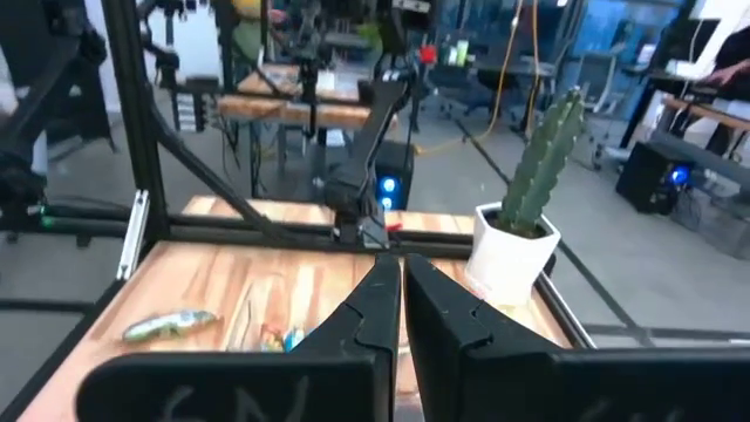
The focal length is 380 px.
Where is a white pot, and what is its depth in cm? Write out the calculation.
Position in the image: (509, 258)
Endpoints: (473, 246), (543, 268)
Span in the image = sqrt((543 - 473)**2 + (268 - 246)**2) = 73 px
Real span ~ 12.1 cm
Distance = focal length * real span / span in the image = 380 * 12.1 / 73 = 63.0 cm
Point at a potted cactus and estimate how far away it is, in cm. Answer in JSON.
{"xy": [517, 236], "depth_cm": 60.4}
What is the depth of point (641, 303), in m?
2.085
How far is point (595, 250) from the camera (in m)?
2.537
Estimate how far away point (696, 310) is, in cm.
208.7
